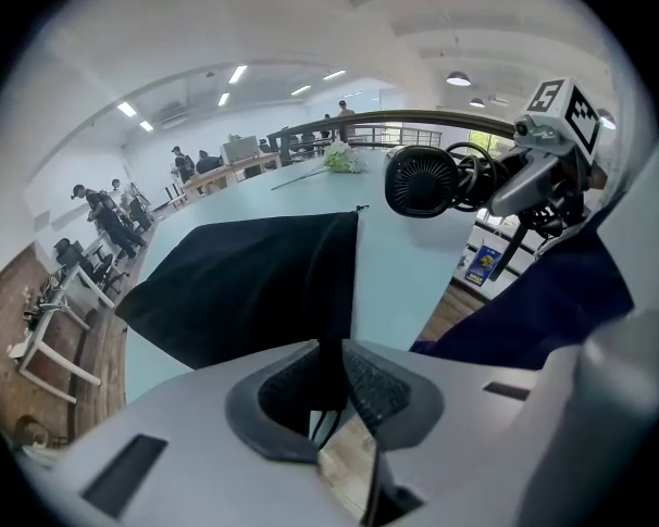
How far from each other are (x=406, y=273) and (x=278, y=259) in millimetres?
145

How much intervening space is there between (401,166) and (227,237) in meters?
0.270

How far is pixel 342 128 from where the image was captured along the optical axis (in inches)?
45.00

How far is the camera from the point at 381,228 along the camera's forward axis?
0.233 metres

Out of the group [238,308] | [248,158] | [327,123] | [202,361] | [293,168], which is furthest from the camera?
[248,158]

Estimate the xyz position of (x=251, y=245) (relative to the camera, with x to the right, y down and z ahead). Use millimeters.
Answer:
(-109, -26, 217)

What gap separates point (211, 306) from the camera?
147mm

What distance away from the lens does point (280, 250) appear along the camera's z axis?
201mm

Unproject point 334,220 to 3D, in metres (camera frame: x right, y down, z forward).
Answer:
(0.007, -0.064, 0.236)

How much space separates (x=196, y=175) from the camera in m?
1.546

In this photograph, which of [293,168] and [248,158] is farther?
[248,158]

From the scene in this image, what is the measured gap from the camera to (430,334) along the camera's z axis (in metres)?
0.791

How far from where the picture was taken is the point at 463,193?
160 mm

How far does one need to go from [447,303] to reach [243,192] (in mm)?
1224

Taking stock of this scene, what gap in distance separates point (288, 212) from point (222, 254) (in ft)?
0.493

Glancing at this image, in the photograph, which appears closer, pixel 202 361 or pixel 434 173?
pixel 202 361

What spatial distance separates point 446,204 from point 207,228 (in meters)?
0.401

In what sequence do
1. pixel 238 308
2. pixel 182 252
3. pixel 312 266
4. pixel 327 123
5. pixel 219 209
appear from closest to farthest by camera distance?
pixel 238 308
pixel 312 266
pixel 182 252
pixel 219 209
pixel 327 123

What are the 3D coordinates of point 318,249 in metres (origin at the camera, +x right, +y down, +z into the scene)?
(-0.014, -0.017, 0.195)

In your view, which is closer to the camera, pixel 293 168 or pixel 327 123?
pixel 293 168

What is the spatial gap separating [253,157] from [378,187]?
202.9 centimetres

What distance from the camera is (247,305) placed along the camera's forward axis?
0.478ft

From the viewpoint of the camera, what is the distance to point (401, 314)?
0.134 meters
